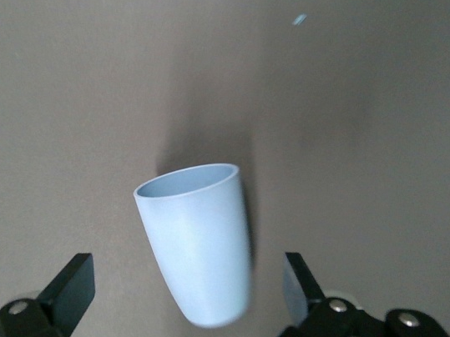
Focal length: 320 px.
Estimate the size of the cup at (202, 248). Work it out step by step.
Actual size ≈ 12.8 cm
Edge pixels: (183, 170), (222, 325)
Apparent size = √((222 - 183)² + (325 - 170)²) = 160 px
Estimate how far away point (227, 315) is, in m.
0.253
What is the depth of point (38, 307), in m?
0.107
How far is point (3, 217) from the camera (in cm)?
27.9
